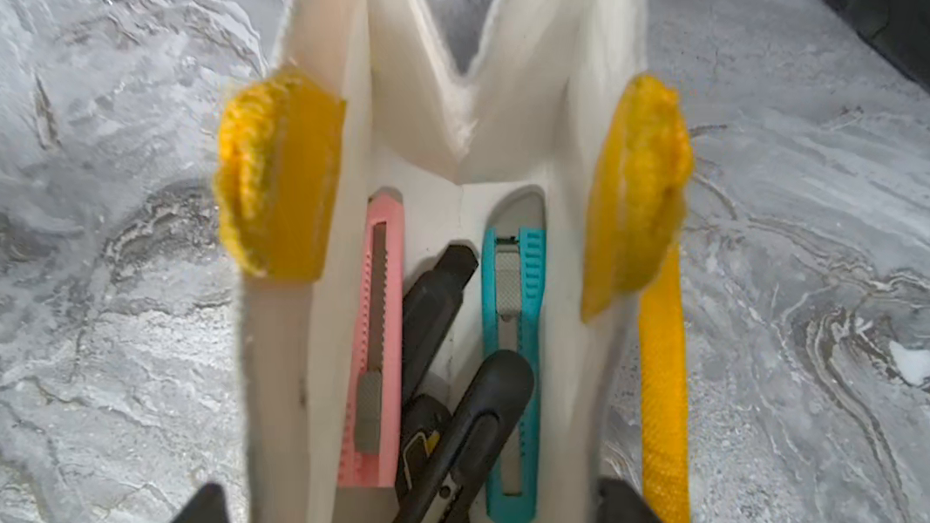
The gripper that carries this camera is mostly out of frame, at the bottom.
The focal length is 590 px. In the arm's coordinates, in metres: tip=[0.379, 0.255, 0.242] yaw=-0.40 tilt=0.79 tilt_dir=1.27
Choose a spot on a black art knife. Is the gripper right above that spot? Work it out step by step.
Black art knife: pixel (468, 451)
Spot straight below the gripper: (458, 440)
Gap right in the image ≈ 0.004 m
Gap up in the image ≈ -0.005 m
Image right, in the arm's axes = (cos(yaw), sin(yaw)) = (cos(-0.40), sin(-0.40)) = (0.921, -0.389)
Image up, in the arm's axes = (-sin(yaw), cos(yaw)) = (0.389, 0.921)
Move = gap right × image right + gap up × image up = 0.004 × (0.921, -0.389) + (-0.005) × (0.389, 0.921) = (0.002, -0.006) m
New position = tip + move = (0.379, 0.255) + (0.002, -0.006) = (0.381, 0.249) m
Distance to move = √(0.002² + (-0.006)²) = 0.006 m
Lined up (within 0.02 m)? 0.006 < 0.02, so yes
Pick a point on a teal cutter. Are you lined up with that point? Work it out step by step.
Teal cutter: pixel (530, 287)
Spot straight below the gripper: (458, 440)
Gap right in the image ≈ 0.037 m
Gap up in the image ≈ 0.069 m
Image right, in the arm's axes = (cos(yaw), sin(yaw)) = (cos(-0.40), sin(-0.40)) = (0.921, -0.389)
Image up, in the arm's axes = (-sin(yaw), cos(yaw)) = (0.389, 0.921)
Move = gap right × image right + gap up × image up = 0.037 × (0.921, -0.389) + 0.069 × (0.389, 0.921) = (0.061, 0.049) m
New position = tip + move = (0.379, 0.255) + (0.061, 0.049) = (0.440, 0.304) m
Distance to move = √(0.061² + 0.049²) = 0.078 m
Lined up (within 0.02 m)? 0.078 ≥ 0.02, so no
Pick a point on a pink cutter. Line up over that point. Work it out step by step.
Pink cutter: pixel (376, 342)
Spot straight below the gripper: (458, 440)
Gap right in the image ≈ -0.040 m
Gap up in the image ≈ 0.041 m
Image right, in the arm's axes = (cos(yaw), sin(yaw)) = (cos(-0.40), sin(-0.40)) = (0.921, -0.389)
Image up, in the arm's axes = (-sin(yaw), cos(yaw)) = (0.389, 0.921)
Move = gap right × image right + gap up × image up = -0.040 × (0.921, -0.389) + 0.041 × (0.389, 0.921) = (-0.021, 0.053) m
New position = tip + move = (0.379, 0.255) + (-0.021, 0.053) = (0.358, 0.308) m
Distance to move = √((-0.021)² + 0.053²) = 0.057 m
Lined up already (within 0.02 m)? 0.057 ≥ 0.02, so no
